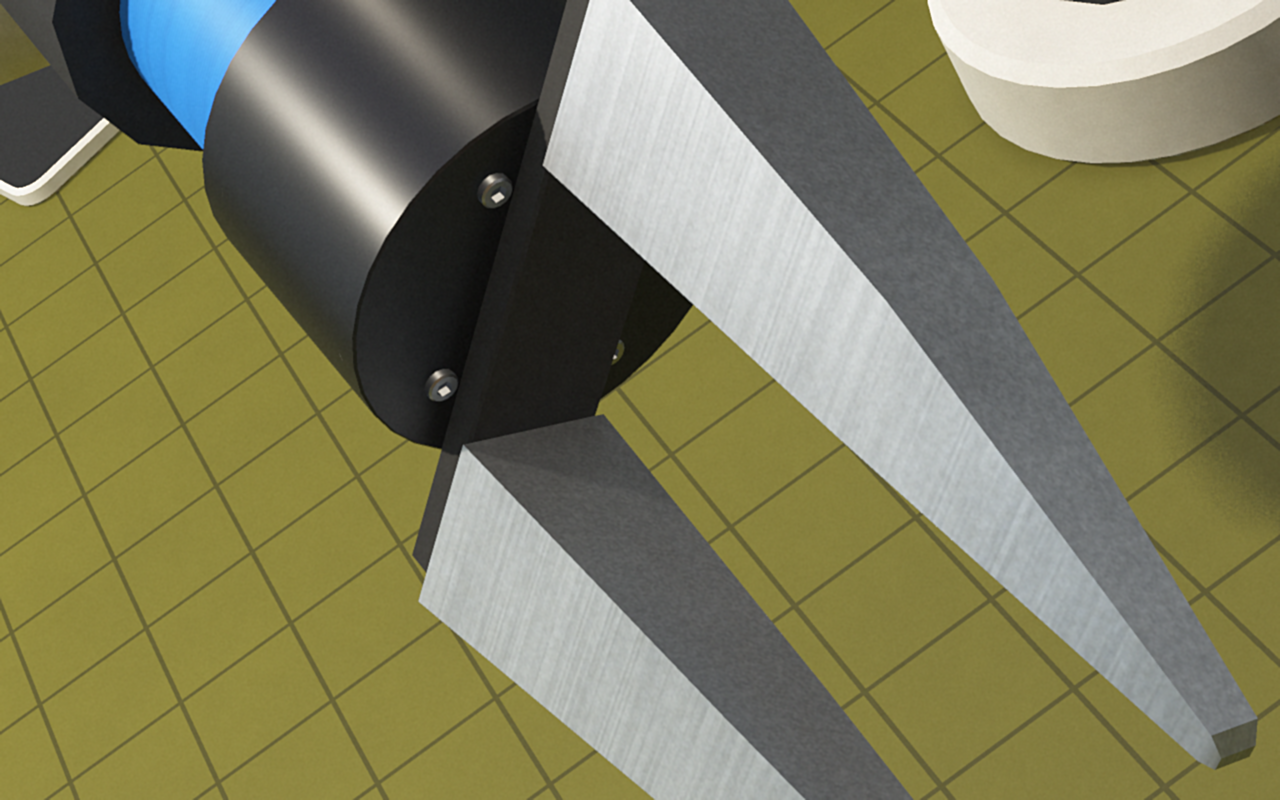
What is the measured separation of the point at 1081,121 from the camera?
2.243 ft

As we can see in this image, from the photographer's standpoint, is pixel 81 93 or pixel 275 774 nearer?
pixel 81 93

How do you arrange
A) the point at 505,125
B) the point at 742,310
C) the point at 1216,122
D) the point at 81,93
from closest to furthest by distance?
1. the point at 742,310
2. the point at 505,125
3. the point at 81,93
4. the point at 1216,122

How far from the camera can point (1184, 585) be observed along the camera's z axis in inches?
23.34

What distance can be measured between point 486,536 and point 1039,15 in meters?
0.350

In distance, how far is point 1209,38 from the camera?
0.660 metres

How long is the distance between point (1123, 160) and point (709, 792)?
36.4cm

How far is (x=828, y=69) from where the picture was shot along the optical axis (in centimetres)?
34.6

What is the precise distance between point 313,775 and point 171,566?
0.356 ft

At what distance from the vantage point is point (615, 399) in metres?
0.722

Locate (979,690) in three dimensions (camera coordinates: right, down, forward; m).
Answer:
(0.076, 0.065, 0.599)

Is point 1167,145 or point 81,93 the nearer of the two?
point 81,93

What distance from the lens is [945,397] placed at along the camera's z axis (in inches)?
12.35

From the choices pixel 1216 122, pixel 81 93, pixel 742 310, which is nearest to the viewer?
pixel 742 310

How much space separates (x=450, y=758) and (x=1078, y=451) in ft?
1.202

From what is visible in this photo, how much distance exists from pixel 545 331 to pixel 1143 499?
26.6cm

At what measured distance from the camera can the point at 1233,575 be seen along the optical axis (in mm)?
589

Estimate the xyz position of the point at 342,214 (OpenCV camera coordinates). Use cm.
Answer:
(-4.1, -2.5, 36.9)

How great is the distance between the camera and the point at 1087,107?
0.679m

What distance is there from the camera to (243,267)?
847mm

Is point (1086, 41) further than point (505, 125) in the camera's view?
Yes

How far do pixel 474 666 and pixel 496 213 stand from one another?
1.049 ft

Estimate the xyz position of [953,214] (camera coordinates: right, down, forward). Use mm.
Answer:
(83, -49, 712)
